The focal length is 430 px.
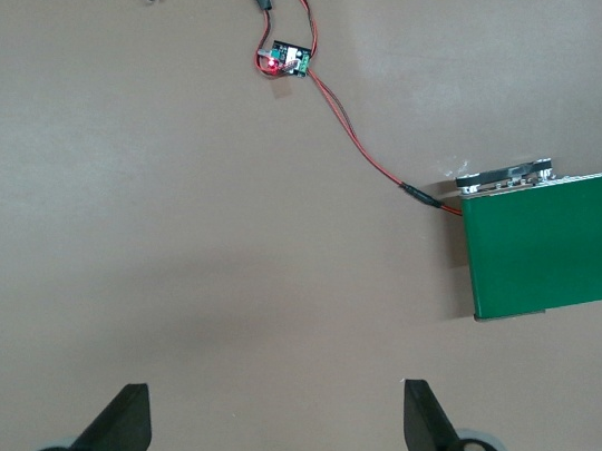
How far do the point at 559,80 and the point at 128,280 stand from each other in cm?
62.7

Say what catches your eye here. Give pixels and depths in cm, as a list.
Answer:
- small circuit board [287, 61]: 54.0 cm

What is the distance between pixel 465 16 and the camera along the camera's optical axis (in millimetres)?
530

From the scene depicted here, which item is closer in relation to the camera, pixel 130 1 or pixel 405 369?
pixel 130 1

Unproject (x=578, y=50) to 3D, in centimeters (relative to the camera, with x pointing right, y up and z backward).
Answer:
(34.4, 21.8, -52.9)

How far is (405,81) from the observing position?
54.6cm

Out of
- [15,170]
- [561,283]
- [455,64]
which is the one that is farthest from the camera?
[15,170]

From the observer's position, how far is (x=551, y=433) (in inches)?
23.96

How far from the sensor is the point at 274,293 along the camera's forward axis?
0.599 metres

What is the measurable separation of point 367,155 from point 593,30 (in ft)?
1.031

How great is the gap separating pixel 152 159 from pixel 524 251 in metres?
0.483

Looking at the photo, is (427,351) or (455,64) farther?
(427,351)

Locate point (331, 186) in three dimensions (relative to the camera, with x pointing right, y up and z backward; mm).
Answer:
(40, 51, -572)

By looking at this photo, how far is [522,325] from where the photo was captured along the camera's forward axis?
1.924ft

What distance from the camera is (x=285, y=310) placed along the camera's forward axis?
1.974ft

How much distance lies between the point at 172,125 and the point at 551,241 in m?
0.492

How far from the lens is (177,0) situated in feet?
1.788

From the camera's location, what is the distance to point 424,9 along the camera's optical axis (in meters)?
0.532
